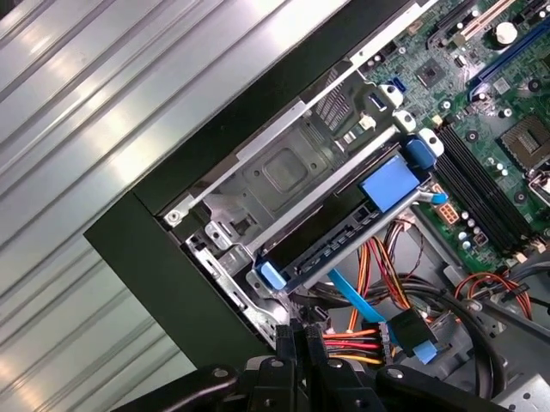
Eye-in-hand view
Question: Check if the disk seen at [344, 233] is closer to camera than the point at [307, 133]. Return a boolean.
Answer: True

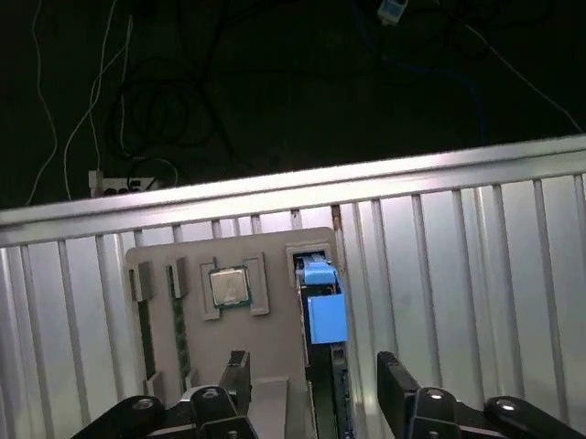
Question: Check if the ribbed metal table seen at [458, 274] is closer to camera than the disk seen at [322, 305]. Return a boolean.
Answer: False

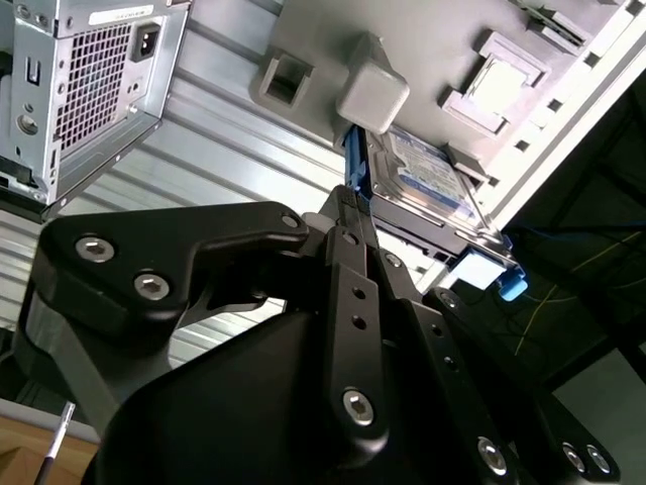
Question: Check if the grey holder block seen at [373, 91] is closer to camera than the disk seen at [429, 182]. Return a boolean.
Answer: True

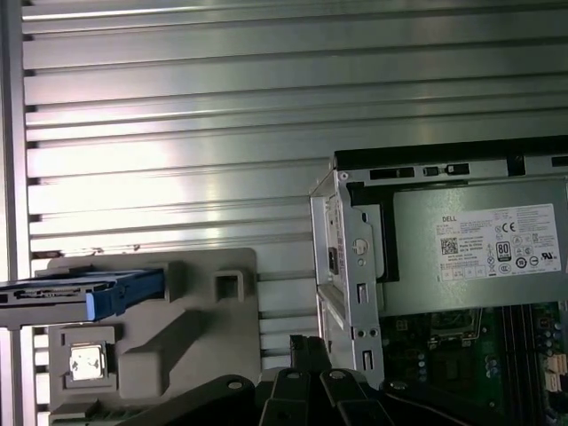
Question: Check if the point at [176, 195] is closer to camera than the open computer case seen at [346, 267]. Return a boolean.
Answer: False

